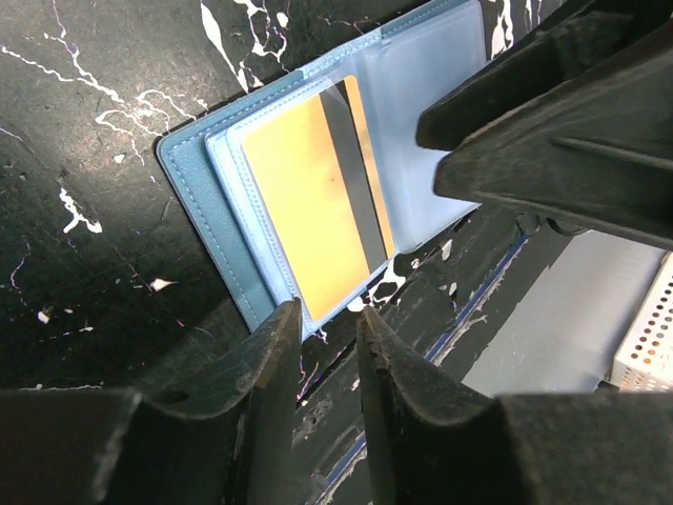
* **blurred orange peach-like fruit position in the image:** no blurred orange peach-like fruit in this image
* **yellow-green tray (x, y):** not in this picture
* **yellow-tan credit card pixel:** (311, 216)
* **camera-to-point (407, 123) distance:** 201 mm
